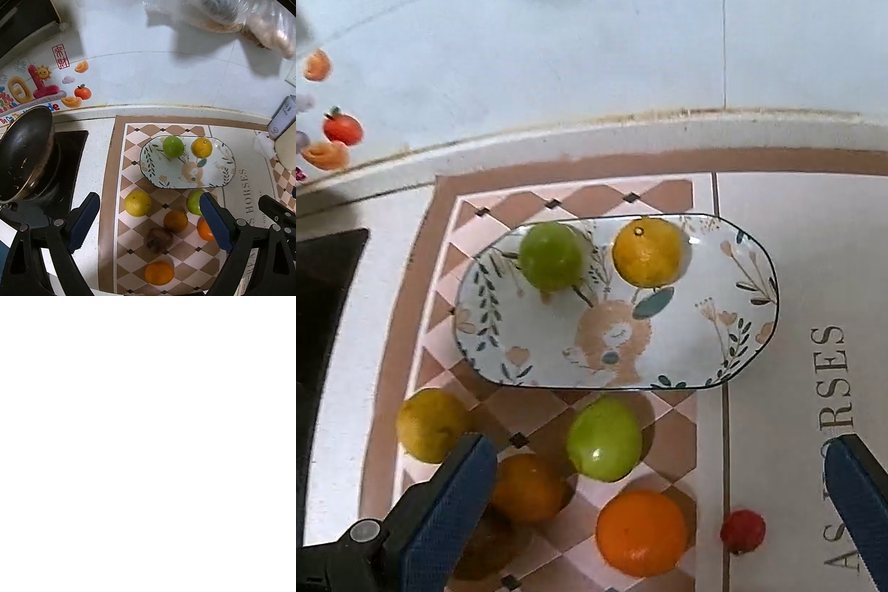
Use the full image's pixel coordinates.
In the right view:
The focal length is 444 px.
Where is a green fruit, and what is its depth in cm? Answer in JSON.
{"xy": [552, 256], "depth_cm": 35.0}
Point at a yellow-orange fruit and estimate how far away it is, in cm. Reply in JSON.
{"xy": [650, 251], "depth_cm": 33.6}
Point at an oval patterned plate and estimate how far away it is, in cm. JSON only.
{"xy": [720, 332], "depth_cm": 35.3}
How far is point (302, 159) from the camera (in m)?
0.428
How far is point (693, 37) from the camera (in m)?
0.337
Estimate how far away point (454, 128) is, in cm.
42.9
